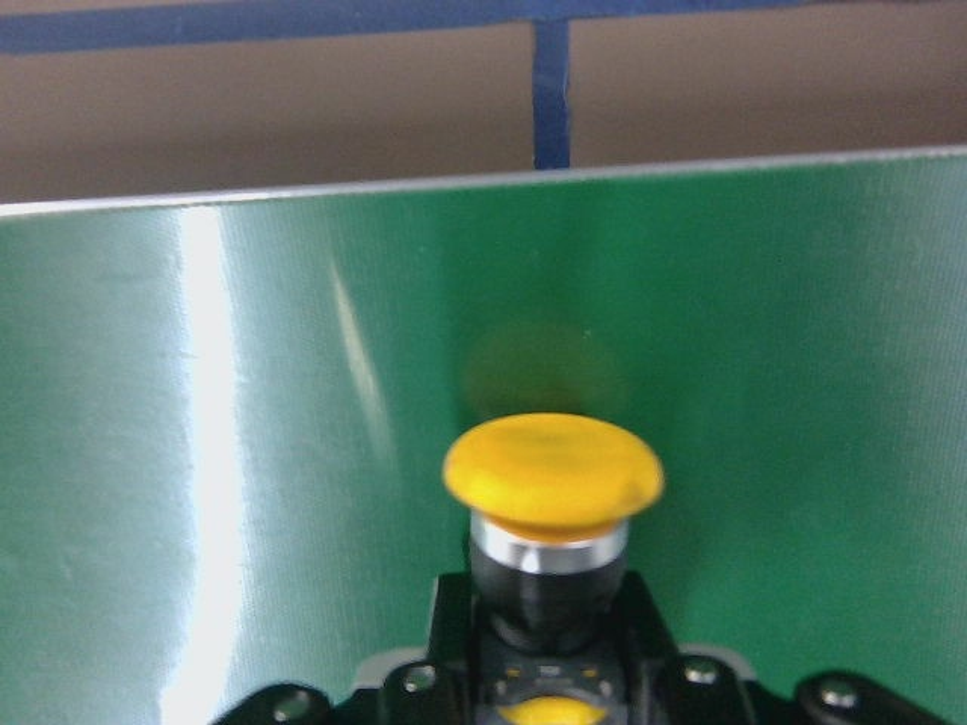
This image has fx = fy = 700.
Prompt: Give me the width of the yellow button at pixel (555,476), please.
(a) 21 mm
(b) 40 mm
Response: (b)

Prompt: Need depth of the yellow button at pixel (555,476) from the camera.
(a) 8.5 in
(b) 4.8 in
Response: (b)

